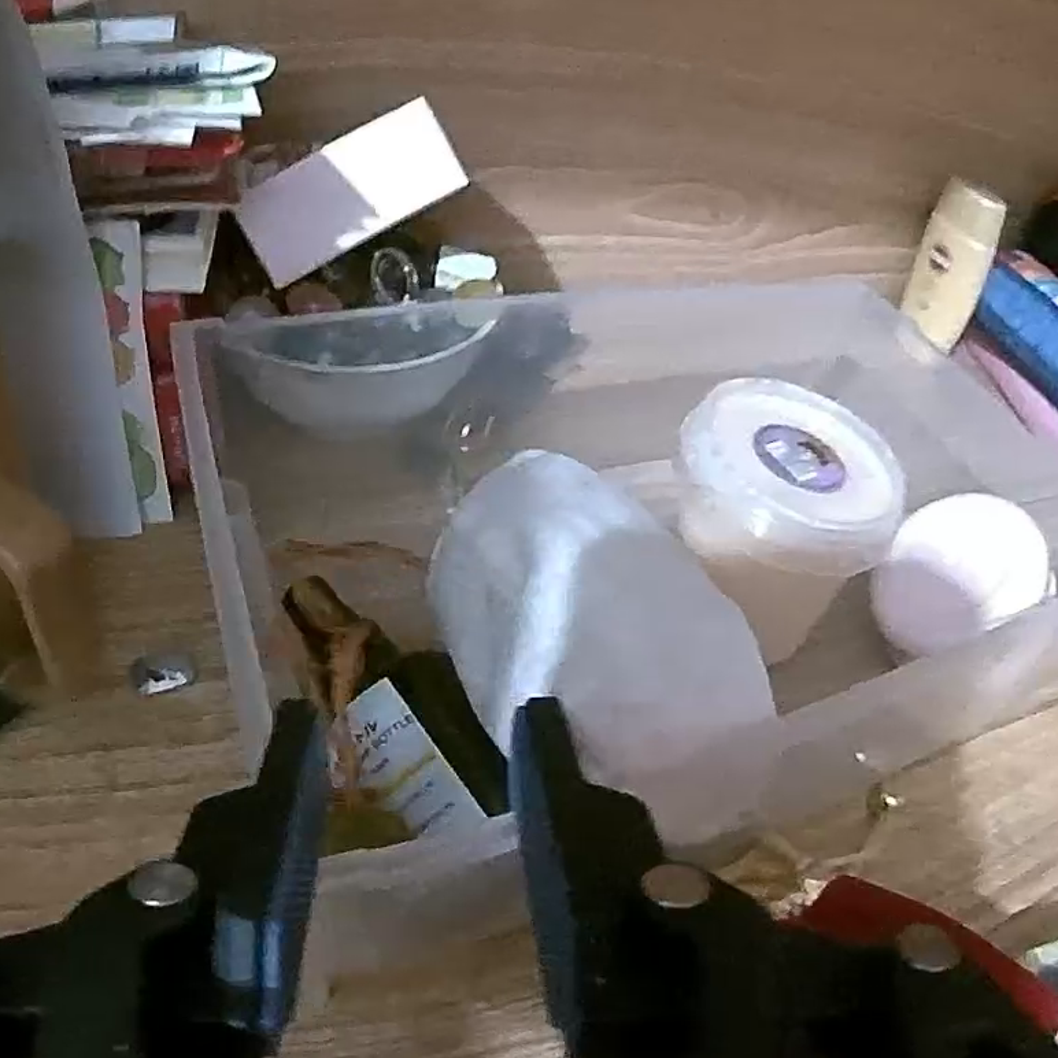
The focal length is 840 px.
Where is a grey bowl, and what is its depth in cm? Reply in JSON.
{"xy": [355, 376], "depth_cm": 25.4}
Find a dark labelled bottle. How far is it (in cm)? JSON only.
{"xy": [403, 746], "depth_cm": 17.0}
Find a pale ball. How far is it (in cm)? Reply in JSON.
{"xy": [965, 568], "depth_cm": 20.9}
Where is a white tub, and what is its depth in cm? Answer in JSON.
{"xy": [794, 465], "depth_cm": 21.3}
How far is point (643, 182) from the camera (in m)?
0.348
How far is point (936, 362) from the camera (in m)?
0.257
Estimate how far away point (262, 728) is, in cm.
13.0
